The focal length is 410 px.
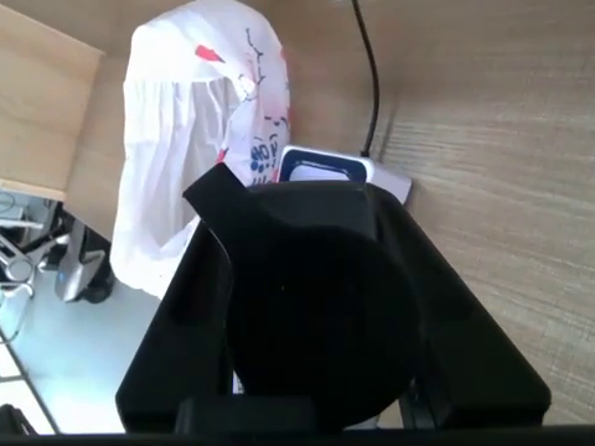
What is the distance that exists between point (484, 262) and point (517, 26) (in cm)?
17.4

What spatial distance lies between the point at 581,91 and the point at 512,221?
0.305 ft

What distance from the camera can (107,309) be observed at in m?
2.026

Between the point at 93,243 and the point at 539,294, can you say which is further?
the point at 93,243

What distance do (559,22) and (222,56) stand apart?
26.2cm

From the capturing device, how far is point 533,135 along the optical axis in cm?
29.0

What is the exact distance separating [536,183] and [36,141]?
0.822 meters

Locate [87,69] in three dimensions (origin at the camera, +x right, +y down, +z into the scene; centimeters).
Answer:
(-41.9, -30.6, 77.5)

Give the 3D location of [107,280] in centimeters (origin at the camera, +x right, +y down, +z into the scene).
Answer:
(-95.0, 28.8, 195.9)

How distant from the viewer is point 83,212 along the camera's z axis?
0.732 metres

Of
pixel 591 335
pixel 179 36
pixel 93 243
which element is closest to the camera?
pixel 591 335

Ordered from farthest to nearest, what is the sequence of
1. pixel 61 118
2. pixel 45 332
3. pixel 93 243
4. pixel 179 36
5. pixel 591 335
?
1. pixel 45 332
2. pixel 93 243
3. pixel 61 118
4. pixel 179 36
5. pixel 591 335

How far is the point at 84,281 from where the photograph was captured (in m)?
1.833

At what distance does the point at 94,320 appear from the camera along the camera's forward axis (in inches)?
82.14

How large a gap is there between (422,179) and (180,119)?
340 mm

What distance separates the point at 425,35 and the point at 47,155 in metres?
0.735

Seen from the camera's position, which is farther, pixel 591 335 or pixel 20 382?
pixel 20 382

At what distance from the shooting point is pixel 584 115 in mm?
274

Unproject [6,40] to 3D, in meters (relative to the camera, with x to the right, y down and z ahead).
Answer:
(-0.511, -0.322, 0.671)

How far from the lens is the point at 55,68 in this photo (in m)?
0.735

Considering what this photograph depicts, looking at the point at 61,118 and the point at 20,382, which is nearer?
the point at 61,118

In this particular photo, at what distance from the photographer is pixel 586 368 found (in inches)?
9.97

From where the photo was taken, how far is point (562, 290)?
266 millimetres
